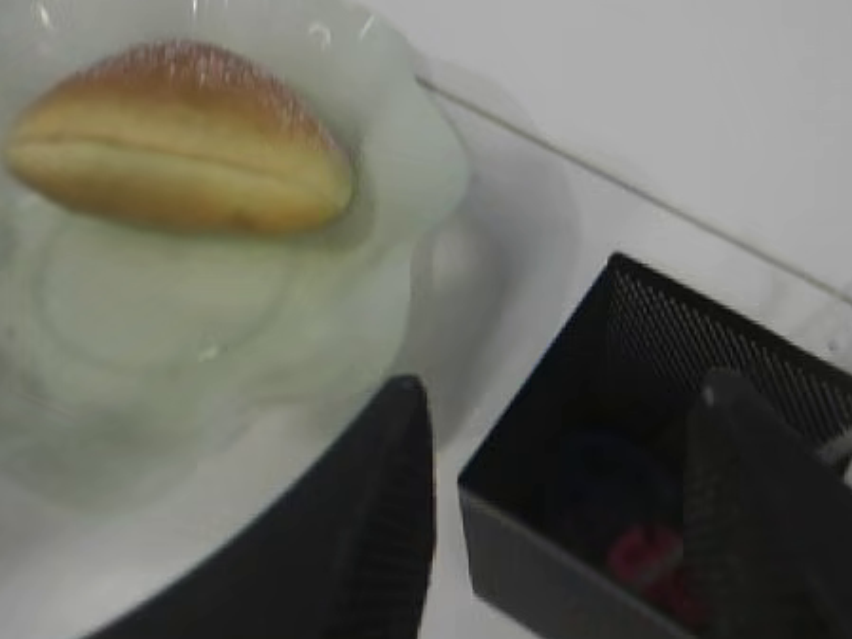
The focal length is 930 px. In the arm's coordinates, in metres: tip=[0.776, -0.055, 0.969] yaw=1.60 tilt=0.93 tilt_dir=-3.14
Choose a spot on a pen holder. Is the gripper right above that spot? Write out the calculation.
Pen holder: pixel (581, 584)
Going straight down, the gripper lands at: (537, 525)
Offset right in the image ≈ 0.010 m
Offset up in the image ≈ -0.010 m
Image right, in the arm's axes = (cos(yaw), sin(yaw)) = (cos(1.60), sin(1.60)) = (-0.029, 1.000)
Image up, in the arm's axes = (-sin(yaw), cos(yaw)) = (-1.000, -0.029)
Move = offset right · image right + offset up · image up = 0.010 · (-0.029, 1.000) + (-0.010) · (-1.000, -0.029) = (0.010, 0.010) m
New position = tip + move = (0.776, -0.055) + (0.010, 0.010) = (0.786, -0.045) m
Distance to move = √(0.010² + 0.010²) = 0.014 m
Lined up (within 0.02 m)? 0.014 < 0.02, so yes
